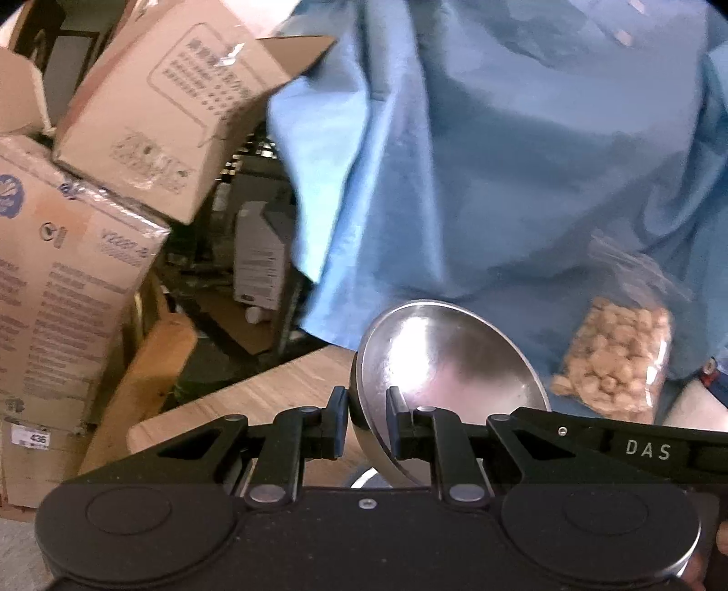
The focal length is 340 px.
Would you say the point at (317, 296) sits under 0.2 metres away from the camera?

No.

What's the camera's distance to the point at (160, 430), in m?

0.218 metres.

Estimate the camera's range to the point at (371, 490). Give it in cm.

6.1 centimetres.

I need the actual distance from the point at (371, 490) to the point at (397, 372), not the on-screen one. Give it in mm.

112 millimetres.

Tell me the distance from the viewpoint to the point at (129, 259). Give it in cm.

25.5 centimetres.

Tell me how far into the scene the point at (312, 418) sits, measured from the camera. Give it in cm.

10.3 centimetres.

